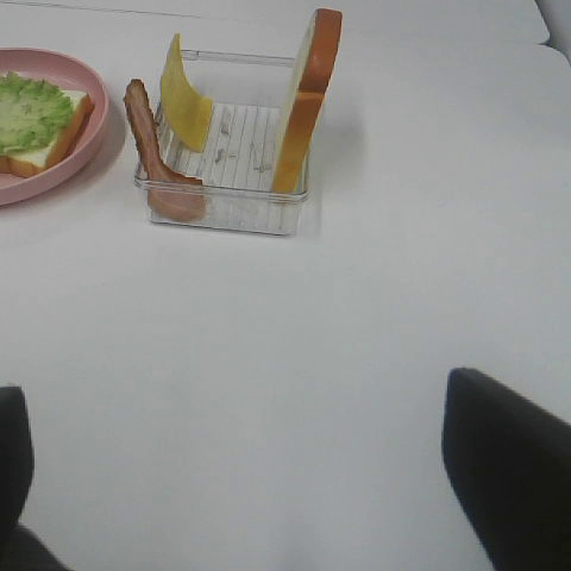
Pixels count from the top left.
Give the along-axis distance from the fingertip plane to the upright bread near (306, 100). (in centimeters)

33.7 centimeters in the pointing direction.

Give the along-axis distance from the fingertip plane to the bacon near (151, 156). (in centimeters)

35.4 centimeters in the pointing direction.

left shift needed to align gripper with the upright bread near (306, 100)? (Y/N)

N.

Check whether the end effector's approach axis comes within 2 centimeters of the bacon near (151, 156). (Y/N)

N.

